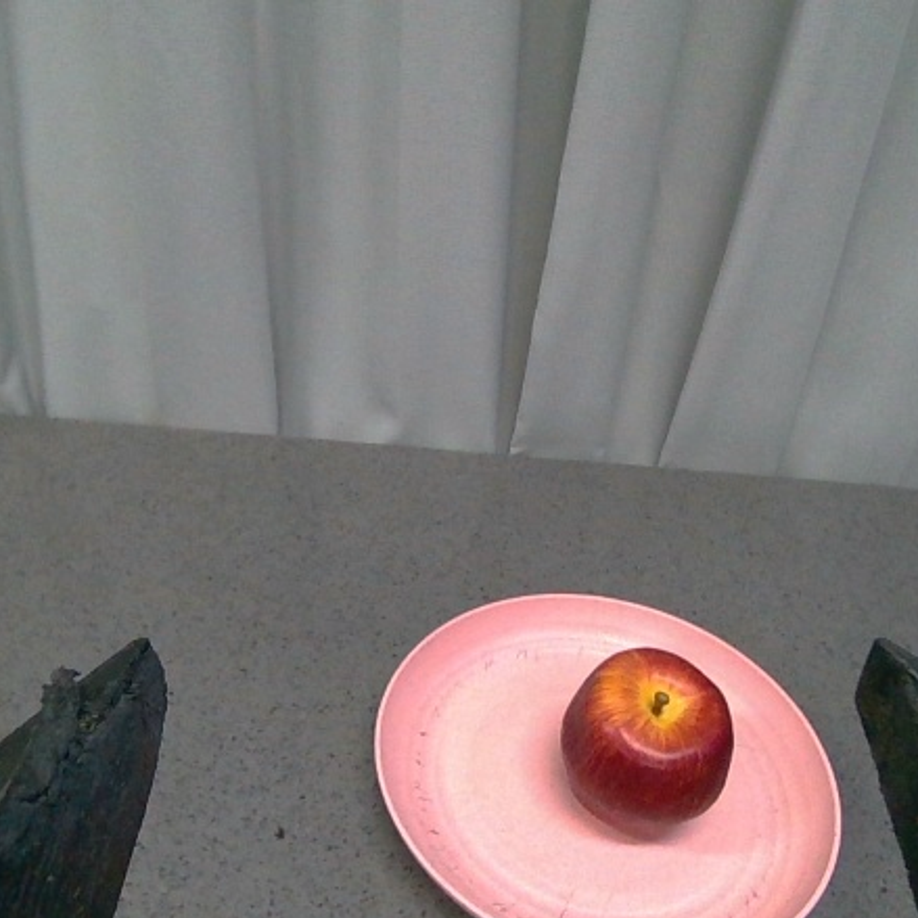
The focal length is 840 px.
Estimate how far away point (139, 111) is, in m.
0.593
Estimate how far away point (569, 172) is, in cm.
57.8
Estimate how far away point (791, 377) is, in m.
0.654
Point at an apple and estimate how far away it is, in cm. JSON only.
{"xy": [647, 726], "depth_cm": 37.0}
